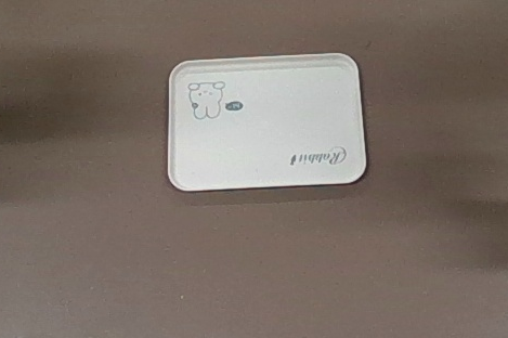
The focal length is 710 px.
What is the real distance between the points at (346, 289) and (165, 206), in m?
0.30
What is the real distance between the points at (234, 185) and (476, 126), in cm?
39.2
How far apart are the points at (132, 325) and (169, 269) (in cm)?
9.5
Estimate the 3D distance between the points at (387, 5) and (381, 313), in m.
0.51
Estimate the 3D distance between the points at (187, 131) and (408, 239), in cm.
38.1
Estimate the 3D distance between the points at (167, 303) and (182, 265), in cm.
5.8
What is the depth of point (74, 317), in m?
1.04
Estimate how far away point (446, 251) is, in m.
1.06
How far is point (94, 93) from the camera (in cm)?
116.1
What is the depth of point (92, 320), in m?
1.04
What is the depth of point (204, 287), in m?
1.05
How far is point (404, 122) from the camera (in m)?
1.13
